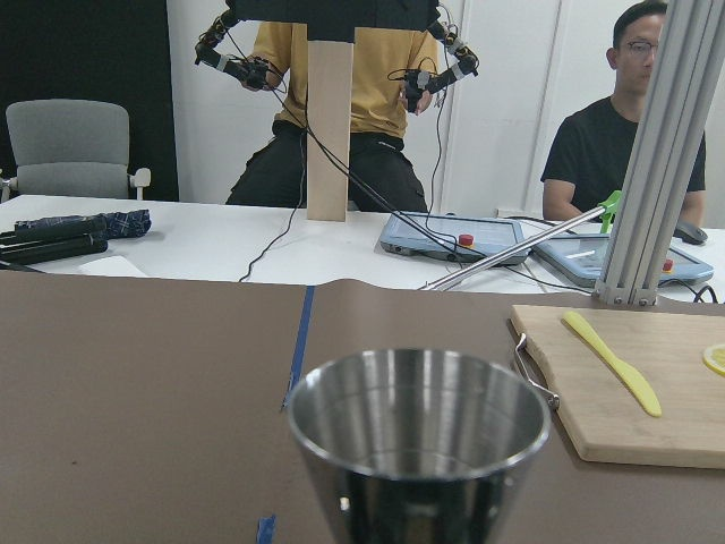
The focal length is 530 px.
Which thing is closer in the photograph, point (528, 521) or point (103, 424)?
point (528, 521)

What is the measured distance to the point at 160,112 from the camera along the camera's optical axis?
2.208 m

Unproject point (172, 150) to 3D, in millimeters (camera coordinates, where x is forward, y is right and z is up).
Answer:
(2269, -820, 538)

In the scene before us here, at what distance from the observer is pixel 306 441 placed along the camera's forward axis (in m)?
0.215

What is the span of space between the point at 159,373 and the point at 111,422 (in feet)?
0.231

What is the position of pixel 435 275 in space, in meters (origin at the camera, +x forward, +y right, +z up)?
(0.982, 0.135, -0.002)

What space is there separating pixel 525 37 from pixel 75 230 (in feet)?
6.815

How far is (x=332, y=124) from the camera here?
46.28 inches

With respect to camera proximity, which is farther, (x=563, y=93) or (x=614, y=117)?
(x=563, y=93)

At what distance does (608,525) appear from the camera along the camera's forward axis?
347 millimetres

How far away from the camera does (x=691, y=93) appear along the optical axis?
559mm

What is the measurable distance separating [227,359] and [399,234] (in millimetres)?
657

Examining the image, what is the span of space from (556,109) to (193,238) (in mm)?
1961

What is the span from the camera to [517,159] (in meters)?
2.530

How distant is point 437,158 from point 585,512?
7.516ft

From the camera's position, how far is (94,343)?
514 mm

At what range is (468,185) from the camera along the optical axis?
2.579 metres

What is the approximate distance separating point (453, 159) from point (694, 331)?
2.046 meters

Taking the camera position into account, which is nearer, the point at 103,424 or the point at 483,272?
the point at 103,424

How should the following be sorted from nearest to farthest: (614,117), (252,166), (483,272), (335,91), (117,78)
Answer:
(483,272) < (335,91) < (252,166) < (614,117) < (117,78)

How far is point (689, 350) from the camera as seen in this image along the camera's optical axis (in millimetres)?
533

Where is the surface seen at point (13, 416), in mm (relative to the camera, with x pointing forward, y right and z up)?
(412, -275, -111)

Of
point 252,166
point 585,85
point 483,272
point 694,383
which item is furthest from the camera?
point 585,85
